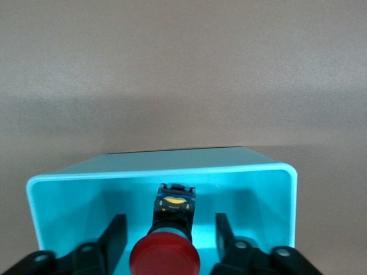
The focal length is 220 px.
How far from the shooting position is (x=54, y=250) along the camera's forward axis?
13.1cm

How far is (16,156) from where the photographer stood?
188 mm

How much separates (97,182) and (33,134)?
6.7cm

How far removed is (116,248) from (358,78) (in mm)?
207

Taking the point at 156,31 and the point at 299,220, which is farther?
the point at 299,220

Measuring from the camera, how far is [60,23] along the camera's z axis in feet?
0.547

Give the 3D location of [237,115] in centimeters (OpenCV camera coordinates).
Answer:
(4.1, -1.9, 17.6)

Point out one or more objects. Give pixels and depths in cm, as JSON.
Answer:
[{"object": "cyan box", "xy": [75, 189], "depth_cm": 15.4}, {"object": "red button", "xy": [164, 258], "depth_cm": 11.1}]

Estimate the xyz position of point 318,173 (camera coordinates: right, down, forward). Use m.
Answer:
(0.110, 0.028, 0.183)

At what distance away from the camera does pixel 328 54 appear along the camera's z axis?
0.165m

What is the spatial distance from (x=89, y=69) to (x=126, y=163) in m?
0.087

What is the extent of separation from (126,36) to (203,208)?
15.2 centimetres

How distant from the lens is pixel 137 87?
0.571ft

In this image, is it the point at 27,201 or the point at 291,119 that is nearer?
the point at 291,119

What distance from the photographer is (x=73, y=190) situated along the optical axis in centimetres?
15.2

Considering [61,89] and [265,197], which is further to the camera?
[61,89]

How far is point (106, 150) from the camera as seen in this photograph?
18.4cm

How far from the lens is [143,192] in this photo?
190mm
